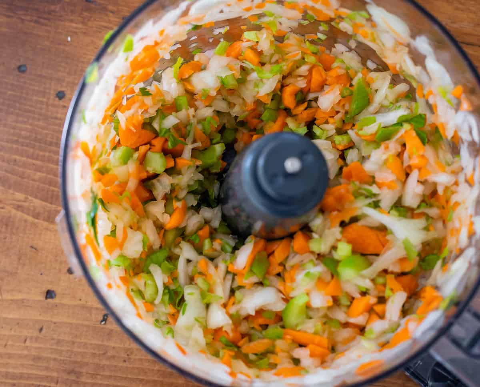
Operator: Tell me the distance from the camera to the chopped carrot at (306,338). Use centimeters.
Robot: 37.5
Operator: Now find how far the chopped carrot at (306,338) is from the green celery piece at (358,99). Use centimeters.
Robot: 12.2
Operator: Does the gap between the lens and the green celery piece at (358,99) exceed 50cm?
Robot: no
